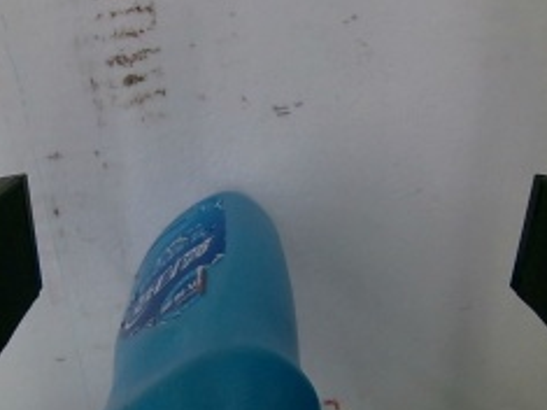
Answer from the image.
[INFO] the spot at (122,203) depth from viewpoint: 28 cm
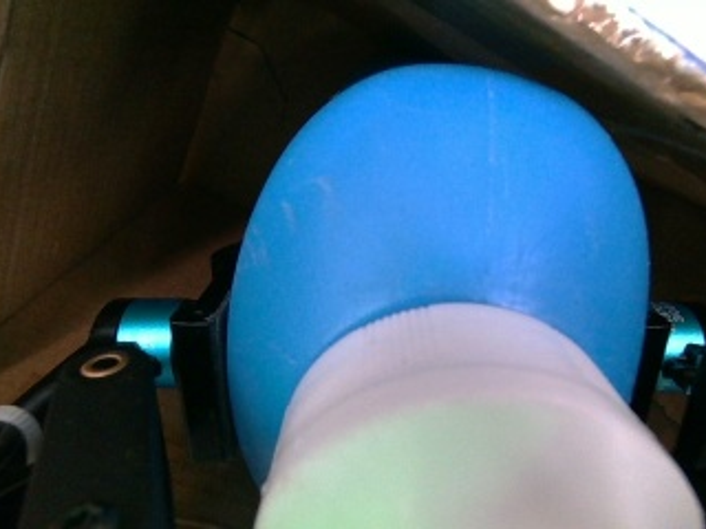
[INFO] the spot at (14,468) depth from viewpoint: 8 cm
